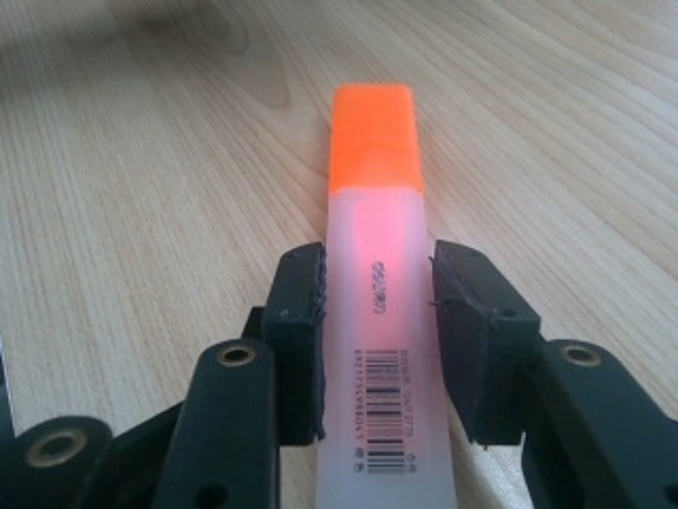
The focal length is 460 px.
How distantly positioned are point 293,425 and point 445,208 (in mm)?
79

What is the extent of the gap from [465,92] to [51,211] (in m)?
0.14

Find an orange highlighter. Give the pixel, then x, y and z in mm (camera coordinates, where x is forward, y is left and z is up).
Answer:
(376, 191), at (94, -8, 13)

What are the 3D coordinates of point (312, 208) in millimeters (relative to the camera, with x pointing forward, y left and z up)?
(132, 7, 13)

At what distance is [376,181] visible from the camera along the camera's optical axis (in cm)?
9.6

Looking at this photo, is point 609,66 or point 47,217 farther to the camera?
point 609,66

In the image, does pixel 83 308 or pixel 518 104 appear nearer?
pixel 83 308

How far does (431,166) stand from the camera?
0.14 m

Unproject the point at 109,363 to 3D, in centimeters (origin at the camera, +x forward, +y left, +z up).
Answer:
(11.0, 5.5, -2.6)

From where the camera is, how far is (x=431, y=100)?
0.15m

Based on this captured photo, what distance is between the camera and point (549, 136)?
0.14m

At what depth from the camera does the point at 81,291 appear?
0.398 feet

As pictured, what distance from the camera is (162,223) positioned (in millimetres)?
132

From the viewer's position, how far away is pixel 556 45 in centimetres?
16.7

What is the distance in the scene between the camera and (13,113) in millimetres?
162

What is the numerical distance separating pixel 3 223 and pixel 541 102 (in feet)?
0.56

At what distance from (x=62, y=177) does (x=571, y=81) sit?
17.0cm

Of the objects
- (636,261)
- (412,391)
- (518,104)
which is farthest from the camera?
(518,104)
